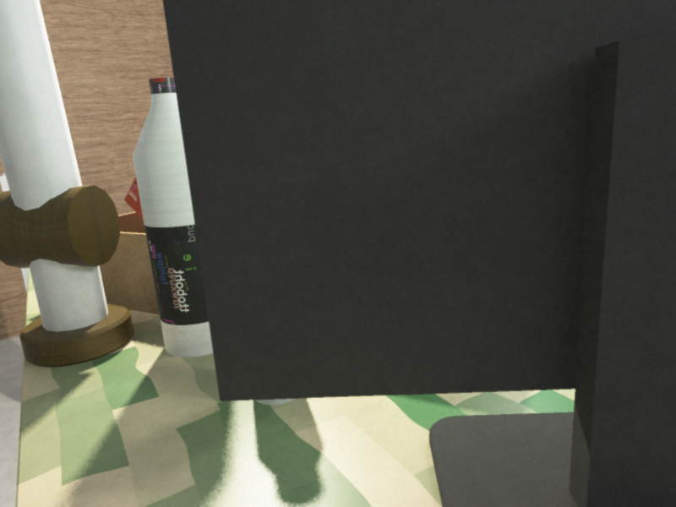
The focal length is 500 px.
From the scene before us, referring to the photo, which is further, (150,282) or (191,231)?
(150,282)

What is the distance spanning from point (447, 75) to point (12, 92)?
475mm

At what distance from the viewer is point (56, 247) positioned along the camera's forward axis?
1.808 ft

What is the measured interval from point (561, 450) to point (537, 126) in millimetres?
239

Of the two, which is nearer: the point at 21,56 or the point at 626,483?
the point at 626,483

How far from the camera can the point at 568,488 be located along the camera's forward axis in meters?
0.326

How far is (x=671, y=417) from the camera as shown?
280mm

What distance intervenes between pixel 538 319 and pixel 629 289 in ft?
0.174

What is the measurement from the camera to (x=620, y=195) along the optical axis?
25.0 centimetres

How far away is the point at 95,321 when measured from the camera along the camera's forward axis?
23.97 inches

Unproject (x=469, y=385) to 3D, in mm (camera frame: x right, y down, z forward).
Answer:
(82, 83, 310)

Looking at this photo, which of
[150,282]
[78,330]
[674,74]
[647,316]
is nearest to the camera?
[674,74]

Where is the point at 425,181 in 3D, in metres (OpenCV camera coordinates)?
(0.049, -0.041, 0.279)

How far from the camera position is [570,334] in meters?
0.298

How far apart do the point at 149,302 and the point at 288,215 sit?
51.2cm

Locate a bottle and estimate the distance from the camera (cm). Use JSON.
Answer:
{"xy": [171, 226], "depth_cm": 54.0}

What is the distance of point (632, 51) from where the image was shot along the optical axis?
0.764 ft

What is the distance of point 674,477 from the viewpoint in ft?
0.951
